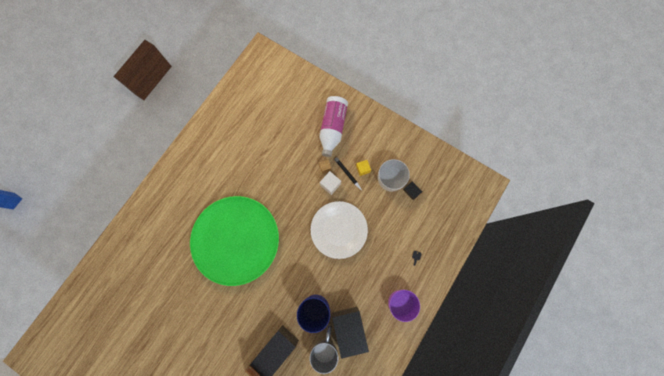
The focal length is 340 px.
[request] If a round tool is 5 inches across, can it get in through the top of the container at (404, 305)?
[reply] No.
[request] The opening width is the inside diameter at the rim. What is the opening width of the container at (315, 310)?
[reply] 3 inches.
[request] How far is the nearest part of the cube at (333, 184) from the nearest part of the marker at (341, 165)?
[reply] 1 inch.
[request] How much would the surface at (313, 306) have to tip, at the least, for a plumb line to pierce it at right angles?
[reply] 0 deg.
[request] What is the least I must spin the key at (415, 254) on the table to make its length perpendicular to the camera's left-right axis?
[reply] 20 deg.
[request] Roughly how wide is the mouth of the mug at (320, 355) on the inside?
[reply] 3 inches.
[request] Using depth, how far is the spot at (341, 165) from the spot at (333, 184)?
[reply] 3 inches.
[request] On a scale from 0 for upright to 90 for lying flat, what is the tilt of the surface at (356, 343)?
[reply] 90 deg.
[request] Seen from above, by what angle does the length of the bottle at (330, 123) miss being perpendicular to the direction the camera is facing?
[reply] 79 deg.
